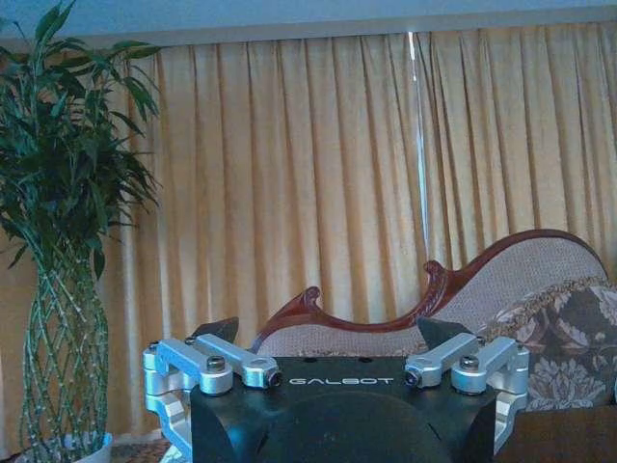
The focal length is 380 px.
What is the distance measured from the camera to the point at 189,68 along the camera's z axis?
7.424 feet

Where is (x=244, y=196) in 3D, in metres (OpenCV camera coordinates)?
(-0.391, -0.235, 2.236)

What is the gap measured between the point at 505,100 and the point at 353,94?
0.952 m

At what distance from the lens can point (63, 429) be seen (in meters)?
1.571

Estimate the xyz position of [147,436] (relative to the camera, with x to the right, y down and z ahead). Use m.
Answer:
(-0.942, 1.160, 2.177)

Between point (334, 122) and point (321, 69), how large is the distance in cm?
33.6

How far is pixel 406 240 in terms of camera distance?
2.210 meters

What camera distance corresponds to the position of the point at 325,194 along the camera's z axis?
224.1cm

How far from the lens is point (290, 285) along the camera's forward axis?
2.215m

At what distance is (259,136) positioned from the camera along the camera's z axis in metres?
2.256

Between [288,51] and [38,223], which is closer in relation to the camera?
[38,223]

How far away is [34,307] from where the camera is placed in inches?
57.55

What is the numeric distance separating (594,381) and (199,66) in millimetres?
2461

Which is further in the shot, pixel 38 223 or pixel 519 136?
pixel 519 136

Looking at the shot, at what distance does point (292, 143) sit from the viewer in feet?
7.405

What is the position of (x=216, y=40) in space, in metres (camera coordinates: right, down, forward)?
(-0.557, -1.151, 2.225)

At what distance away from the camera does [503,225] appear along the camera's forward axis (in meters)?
2.297

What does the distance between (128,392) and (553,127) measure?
2.984 m

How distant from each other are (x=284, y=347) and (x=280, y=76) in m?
1.590

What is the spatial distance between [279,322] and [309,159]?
3.349ft
